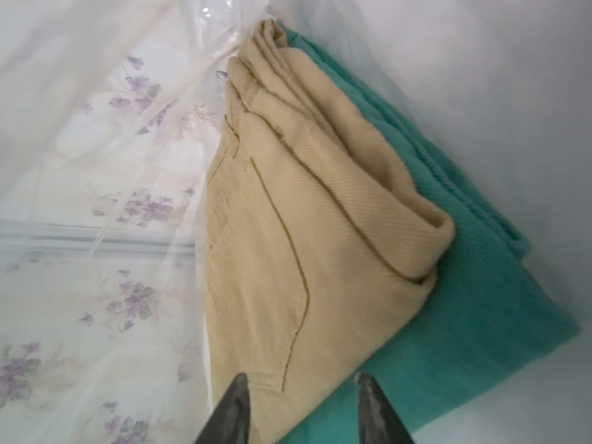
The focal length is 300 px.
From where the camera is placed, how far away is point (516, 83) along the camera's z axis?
0.117 meters

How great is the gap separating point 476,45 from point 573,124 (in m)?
0.055

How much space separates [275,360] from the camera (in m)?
0.179

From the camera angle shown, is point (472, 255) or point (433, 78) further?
point (433, 78)

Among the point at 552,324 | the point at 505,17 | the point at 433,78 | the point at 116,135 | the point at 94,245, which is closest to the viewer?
the point at 552,324

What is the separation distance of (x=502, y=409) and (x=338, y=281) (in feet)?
0.238

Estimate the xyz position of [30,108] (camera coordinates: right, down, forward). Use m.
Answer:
(-0.324, -0.129, 0.371)

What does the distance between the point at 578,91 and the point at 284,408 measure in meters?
0.187

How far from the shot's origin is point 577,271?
96 millimetres

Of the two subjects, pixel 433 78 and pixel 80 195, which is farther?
pixel 80 195

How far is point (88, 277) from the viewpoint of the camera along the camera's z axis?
0.570m

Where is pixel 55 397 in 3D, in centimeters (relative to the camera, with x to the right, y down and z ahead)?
(-37.5, 25.5, 48.2)

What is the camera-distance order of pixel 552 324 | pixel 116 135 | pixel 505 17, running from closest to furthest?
pixel 552 324 → pixel 505 17 → pixel 116 135

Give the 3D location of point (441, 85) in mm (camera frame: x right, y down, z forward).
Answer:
(71, -62, 146)

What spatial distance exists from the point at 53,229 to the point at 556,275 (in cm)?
68.7

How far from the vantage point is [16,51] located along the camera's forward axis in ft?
1.043

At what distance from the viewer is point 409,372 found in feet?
0.402

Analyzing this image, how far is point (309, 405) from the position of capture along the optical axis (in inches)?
6.30

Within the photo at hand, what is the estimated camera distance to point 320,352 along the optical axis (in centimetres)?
14.6

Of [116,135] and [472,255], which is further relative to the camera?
[116,135]

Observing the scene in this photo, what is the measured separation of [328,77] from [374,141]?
0.228ft

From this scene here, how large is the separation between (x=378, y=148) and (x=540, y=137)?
0.190 ft

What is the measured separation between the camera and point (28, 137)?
0.402m
